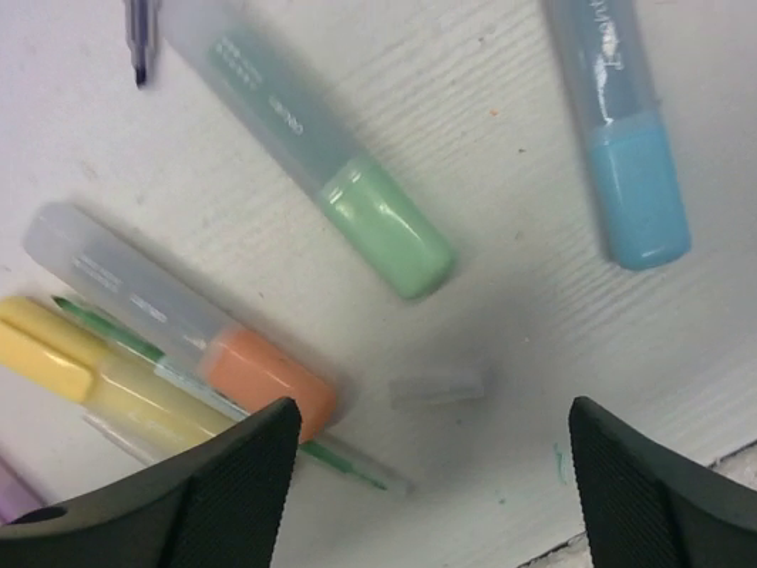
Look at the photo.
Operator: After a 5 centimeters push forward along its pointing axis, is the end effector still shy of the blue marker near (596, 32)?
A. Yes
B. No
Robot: A.
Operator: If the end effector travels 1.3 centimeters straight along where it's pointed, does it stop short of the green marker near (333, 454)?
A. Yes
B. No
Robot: A.
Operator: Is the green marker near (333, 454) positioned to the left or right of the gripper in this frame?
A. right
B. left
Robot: B.
